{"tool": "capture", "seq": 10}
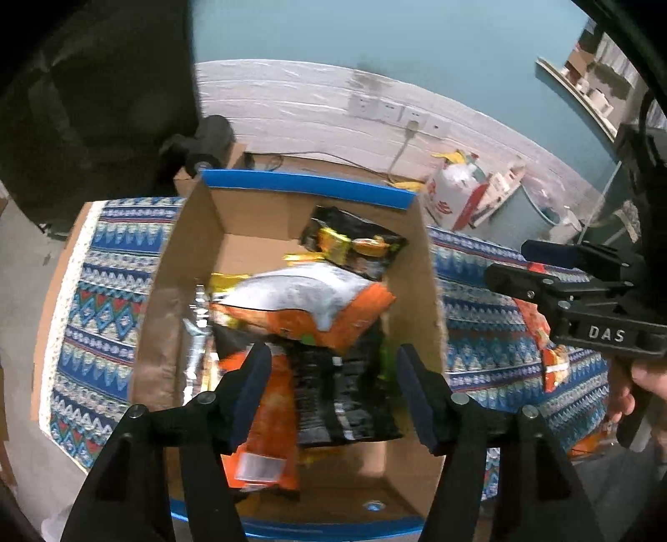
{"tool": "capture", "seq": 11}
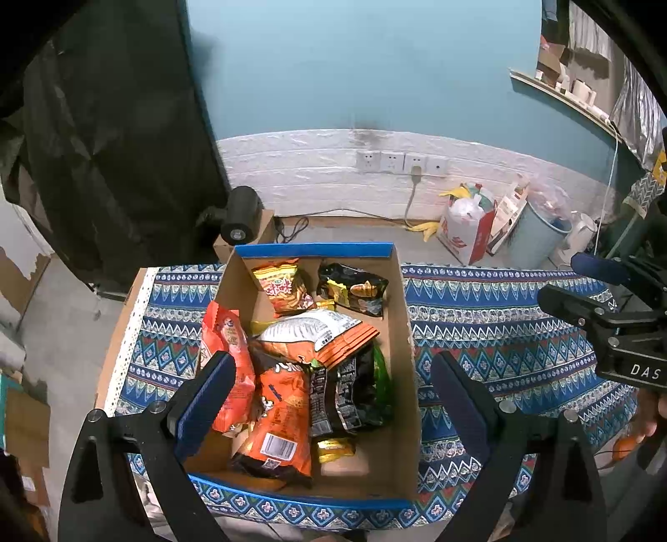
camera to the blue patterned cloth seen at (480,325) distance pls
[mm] 373mm
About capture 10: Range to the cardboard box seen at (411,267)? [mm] 242mm
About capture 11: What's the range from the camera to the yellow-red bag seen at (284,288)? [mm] 342mm
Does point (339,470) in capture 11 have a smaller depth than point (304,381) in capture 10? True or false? False
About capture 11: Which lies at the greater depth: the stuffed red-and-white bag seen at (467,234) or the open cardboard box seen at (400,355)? The stuffed red-and-white bag
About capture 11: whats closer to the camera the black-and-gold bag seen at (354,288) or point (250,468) Point (250,468)
